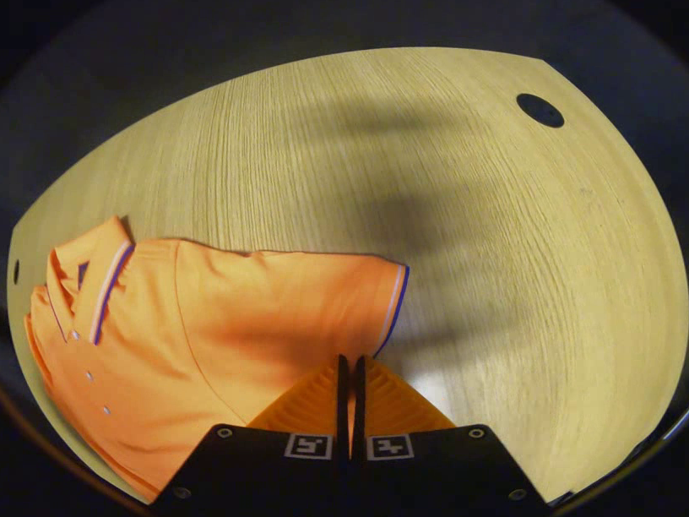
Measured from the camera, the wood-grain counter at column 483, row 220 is 150 millimeters away.
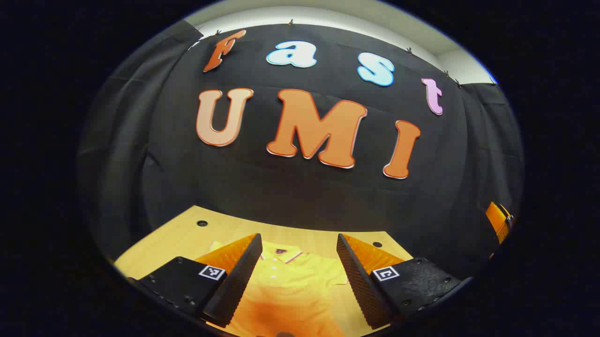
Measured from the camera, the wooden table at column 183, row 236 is 411 millimeters away.
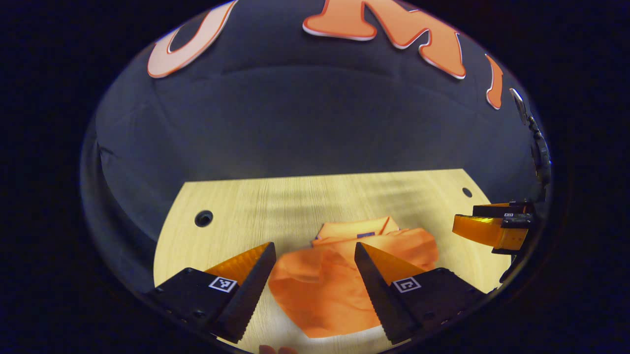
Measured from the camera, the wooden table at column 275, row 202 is 399 millimeters away.
